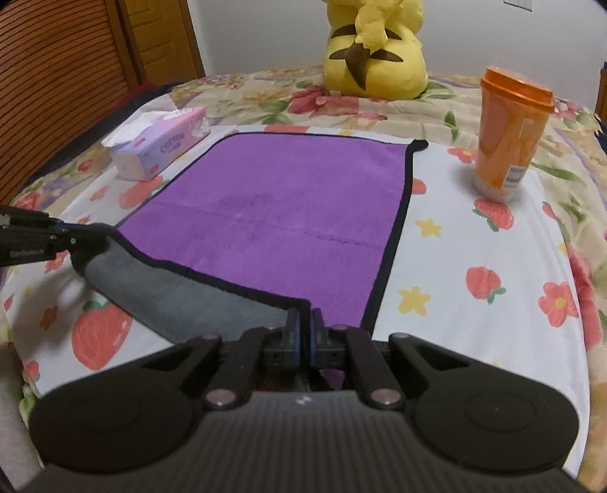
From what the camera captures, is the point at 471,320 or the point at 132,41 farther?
the point at 132,41

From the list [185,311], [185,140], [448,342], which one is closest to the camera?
[448,342]

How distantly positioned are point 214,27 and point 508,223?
1969mm

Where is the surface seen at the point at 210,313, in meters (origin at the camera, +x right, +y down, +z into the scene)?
(-0.061, 0.042, 0.171)

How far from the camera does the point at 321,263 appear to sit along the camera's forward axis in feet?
0.703

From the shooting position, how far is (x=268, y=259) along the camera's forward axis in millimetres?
223

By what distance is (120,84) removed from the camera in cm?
66.9

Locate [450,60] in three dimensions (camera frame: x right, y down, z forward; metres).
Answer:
(0.755, -0.985, 1.077)

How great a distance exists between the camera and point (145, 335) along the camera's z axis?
185 millimetres

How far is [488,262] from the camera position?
0.198 metres

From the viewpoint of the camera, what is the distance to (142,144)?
1.078ft

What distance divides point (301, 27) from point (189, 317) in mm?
1673

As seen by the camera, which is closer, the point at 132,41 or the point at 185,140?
the point at 185,140

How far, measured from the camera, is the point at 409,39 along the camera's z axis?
1.477 feet

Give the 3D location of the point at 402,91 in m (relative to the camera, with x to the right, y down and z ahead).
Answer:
(0.201, -0.328, 0.491)

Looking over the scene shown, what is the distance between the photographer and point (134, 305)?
0.634 feet

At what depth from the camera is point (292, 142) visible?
0.363 m

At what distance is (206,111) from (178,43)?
1305 millimetres

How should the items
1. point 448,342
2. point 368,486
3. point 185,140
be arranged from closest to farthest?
1. point 368,486
2. point 448,342
3. point 185,140

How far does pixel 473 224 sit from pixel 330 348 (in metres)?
0.210

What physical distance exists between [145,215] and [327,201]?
0.685 feet

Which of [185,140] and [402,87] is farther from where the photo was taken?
[402,87]

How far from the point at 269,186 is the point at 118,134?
0.963ft
